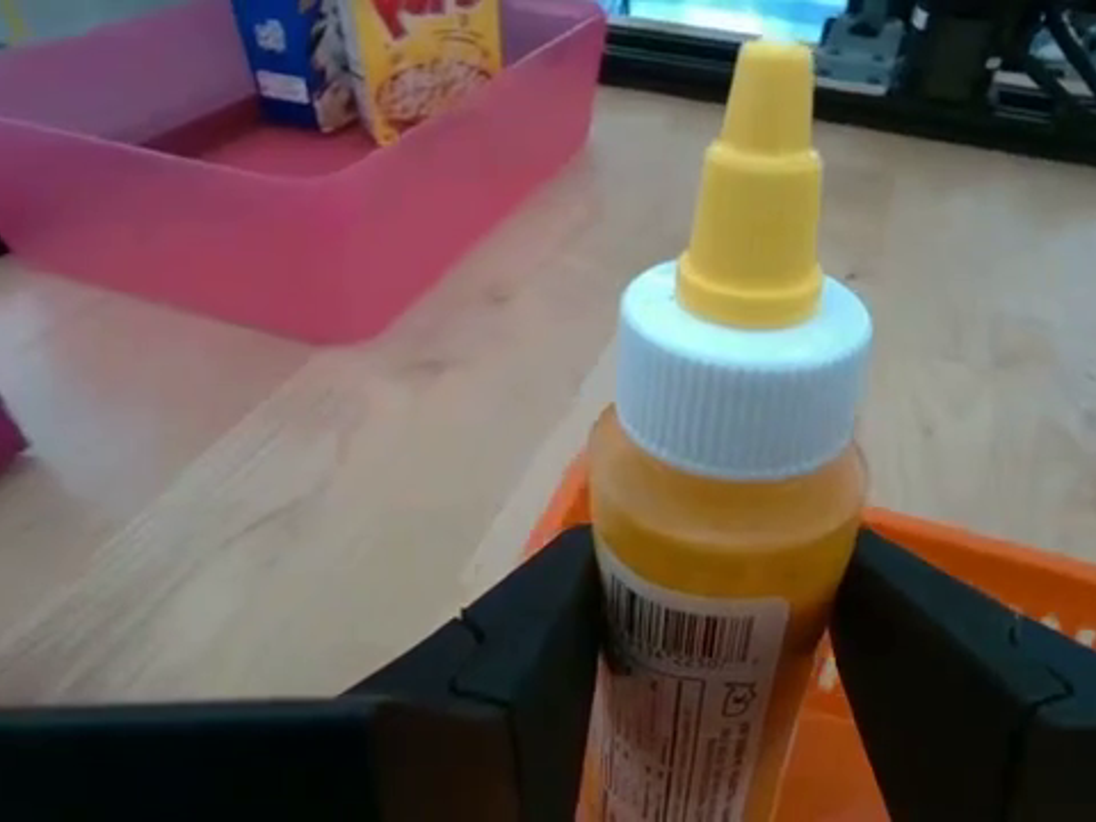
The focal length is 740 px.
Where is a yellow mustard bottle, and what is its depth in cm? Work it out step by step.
Position in the image: (729, 471)
Endpoints: (595, 428), (853, 436)
Span in pixels = √((853 − 595)² + (436 − 428)²) = 258 px
Real span ≈ 2.8 cm
Depth = focal length × real span ÷ span in pixels = 740 × 2.8 ÷ 258 = 8.0 cm
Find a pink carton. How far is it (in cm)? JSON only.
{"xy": [281, 229], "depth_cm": 23.3}
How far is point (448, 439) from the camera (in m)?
0.236
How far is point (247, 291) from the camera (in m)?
0.259
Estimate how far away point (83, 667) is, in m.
0.172
